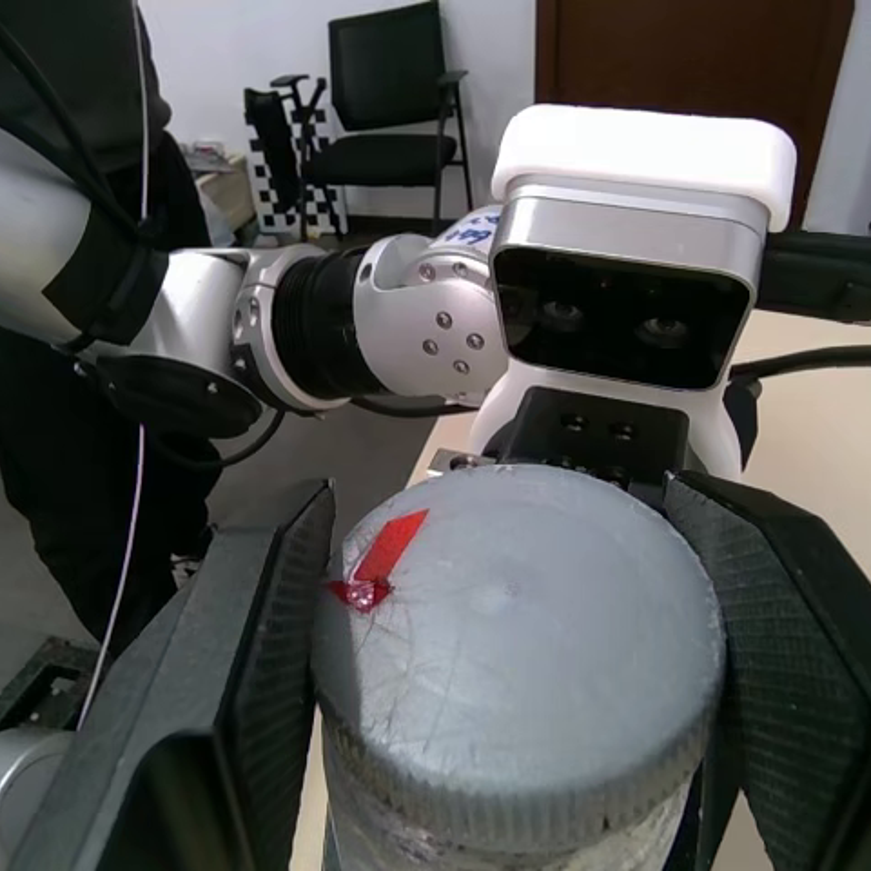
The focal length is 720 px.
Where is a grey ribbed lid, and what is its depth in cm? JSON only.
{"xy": [521, 703], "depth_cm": 6.9}
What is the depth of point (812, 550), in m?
0.071
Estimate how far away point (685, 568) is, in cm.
8.3
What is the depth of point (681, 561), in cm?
8.3
